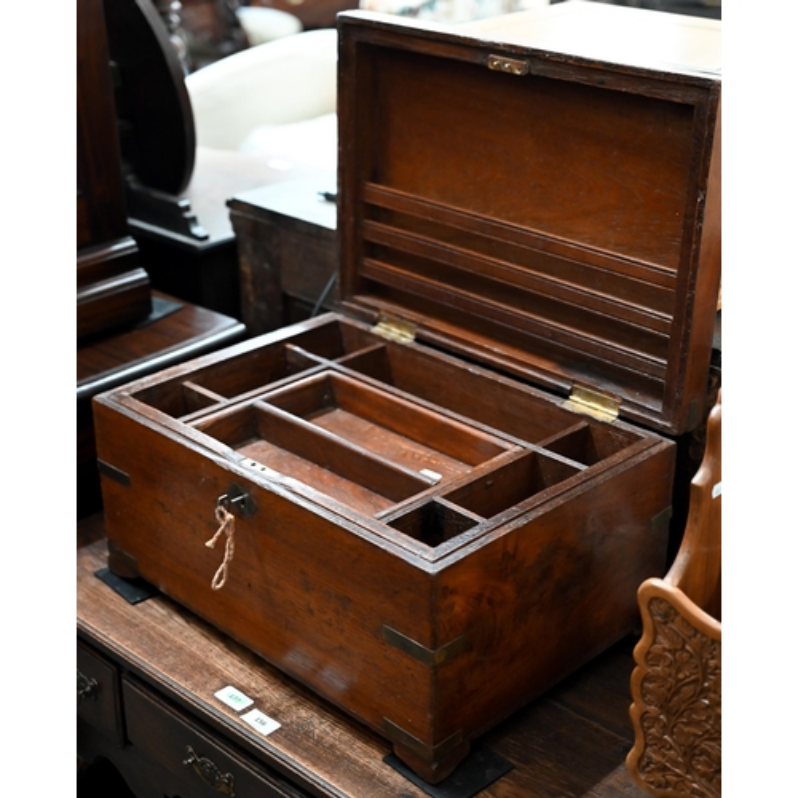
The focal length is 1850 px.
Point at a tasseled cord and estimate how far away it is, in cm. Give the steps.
Location: (229, 545)
Opposite edges: (217, 589), (225, 509)
Span in the image = sqrt((225 - 217)^2 + (589 - 509)^2) = 80 px
Real span: about 6.8 cm
Depth = focal length * real span / span in the image = 1850 * 6.8 / 80 = 157.2 cm
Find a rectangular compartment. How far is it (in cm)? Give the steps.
Location: (313, 457)
Opposite edges: (205, 418), (418, 492)
Span in the image = sqrt((418 - 205)^2 + (492 - 418)^2) = 225 px
Real span: about 20.3 cm
Depth = focal length * real span / span in the image = 1850 * 20.3 / 225 = 166.9 cm
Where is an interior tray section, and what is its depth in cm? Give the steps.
Location: (351, 439)
Opposite edges: (198, 423), (511, 449)
Span in the image = sqrt((511 - 198)^2 + (449 - 423)^2) = 314 px
Real span: about 28.6 cm
Depth = focal length * real span / span in the image = 1850 * 28.6 / 314 = 168.5 cm
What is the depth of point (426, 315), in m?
1.796
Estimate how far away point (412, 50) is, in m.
1.662
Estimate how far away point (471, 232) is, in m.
1.707
